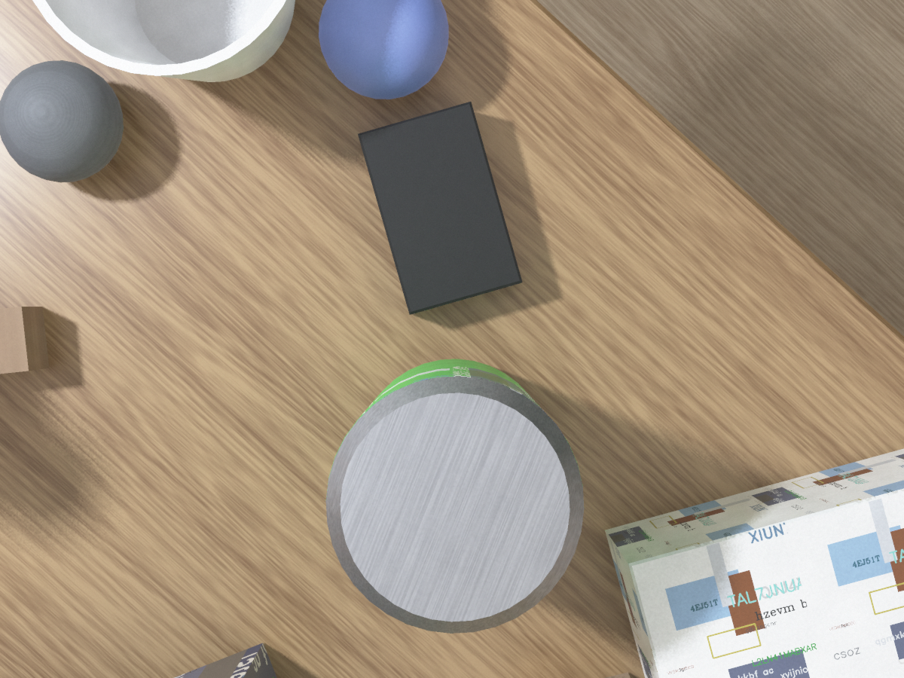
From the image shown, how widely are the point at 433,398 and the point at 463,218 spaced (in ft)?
0.38

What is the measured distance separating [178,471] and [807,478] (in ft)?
0.71

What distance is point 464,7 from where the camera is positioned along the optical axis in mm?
437

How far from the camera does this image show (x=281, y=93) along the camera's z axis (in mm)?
437

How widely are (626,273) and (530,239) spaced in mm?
35

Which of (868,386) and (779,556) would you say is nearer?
(779,556)

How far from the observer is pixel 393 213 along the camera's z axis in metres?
0.42

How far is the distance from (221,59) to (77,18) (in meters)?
0.05

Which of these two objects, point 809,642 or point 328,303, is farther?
point 328,303

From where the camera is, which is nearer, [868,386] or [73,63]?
[73,63]

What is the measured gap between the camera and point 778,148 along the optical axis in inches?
52.89

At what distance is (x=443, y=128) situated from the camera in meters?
0.42

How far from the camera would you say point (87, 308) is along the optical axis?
43.9 cm

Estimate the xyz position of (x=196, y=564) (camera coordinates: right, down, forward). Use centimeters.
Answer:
(-8.9, 7.9, 44.1)

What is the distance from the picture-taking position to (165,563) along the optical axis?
0.44 meters

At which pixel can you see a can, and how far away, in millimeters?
[454, 499], 318 millimeters

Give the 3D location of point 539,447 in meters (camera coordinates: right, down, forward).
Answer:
(0.022, 0.027, 0.318)

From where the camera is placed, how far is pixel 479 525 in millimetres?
318
